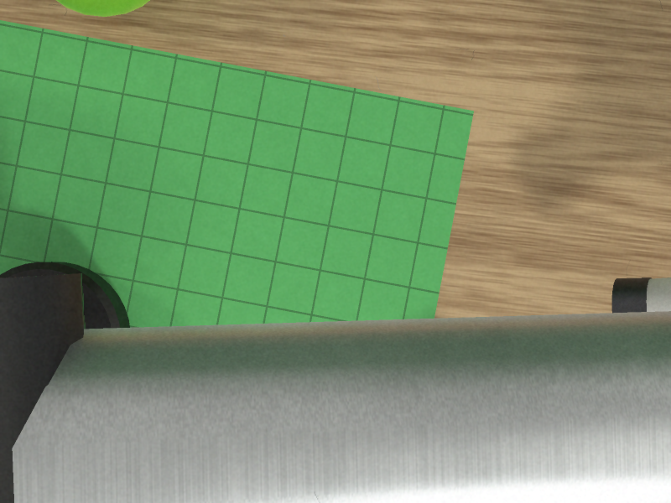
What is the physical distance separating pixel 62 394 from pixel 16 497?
0.02 meters

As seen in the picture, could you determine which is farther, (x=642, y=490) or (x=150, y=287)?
(x=150, y=287)

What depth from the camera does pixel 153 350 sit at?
0.20 metres

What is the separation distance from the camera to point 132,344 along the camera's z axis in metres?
0.20

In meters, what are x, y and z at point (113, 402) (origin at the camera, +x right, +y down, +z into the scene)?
(-0.042, 0.028, 0.189)

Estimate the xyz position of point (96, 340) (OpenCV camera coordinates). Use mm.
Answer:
(-48, 18, 202)

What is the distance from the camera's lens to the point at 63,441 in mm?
185

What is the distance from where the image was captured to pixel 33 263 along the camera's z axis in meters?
0.57

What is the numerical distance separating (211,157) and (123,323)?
0.11 m

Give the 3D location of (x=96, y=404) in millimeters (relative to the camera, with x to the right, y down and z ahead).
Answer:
(-45, 29, 189)

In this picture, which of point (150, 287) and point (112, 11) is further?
point (150, 287)

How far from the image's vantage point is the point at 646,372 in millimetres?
208

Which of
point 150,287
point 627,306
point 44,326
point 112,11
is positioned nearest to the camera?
point 44,326

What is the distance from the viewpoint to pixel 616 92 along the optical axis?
1.969ft

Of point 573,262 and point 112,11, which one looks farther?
point 573,262

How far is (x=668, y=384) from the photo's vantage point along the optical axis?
0.680 feet

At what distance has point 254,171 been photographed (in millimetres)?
599

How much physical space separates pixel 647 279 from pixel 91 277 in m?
0.30

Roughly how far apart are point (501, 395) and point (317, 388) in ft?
0.12

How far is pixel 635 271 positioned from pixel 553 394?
419 millimetres

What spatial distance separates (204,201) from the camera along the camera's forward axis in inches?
23.58

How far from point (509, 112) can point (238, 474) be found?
0.45 meters

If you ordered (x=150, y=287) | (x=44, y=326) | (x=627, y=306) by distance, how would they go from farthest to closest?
1. (x=150, y=287)
2. (x=627, y=306)
3. (x=44, y=326)
